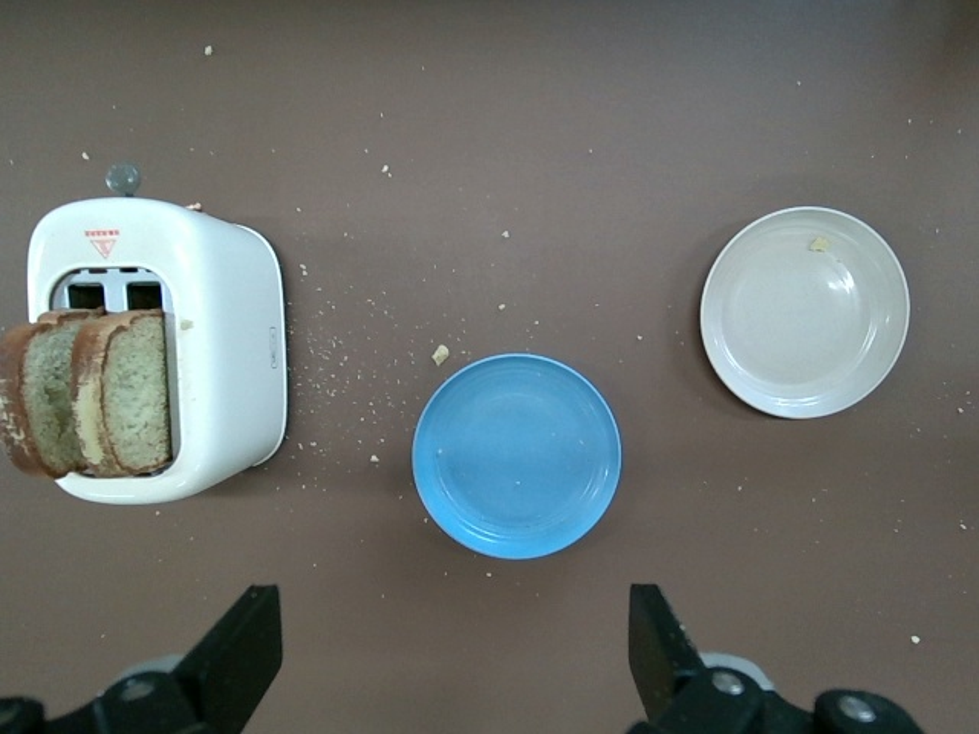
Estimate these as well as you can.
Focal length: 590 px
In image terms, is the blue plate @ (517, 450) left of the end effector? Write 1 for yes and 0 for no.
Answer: 0
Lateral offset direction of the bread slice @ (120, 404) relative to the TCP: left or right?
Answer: From what I can see, left.
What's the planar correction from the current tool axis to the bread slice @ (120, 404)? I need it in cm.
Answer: It's 22.7 cm to the left and 2.4 cm up.
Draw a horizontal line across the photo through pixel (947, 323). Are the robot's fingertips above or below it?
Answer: The robot's fingertips appear below pixel (947, 323) in the photo.
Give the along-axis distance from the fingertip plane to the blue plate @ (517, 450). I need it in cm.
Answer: Looks like 41.5 cm.
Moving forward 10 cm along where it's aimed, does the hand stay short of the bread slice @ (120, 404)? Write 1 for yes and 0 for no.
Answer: 1
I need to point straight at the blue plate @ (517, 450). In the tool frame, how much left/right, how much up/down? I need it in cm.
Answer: In the end effector's frame, pointing the fingers straight at the blue plate @ (517, 450) calls for a shift of 3.2 cm to the right and 4.9 cm down.
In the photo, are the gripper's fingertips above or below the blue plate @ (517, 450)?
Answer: In the photo, the gripper's fingertips are below the blue plate @ (517, 450).
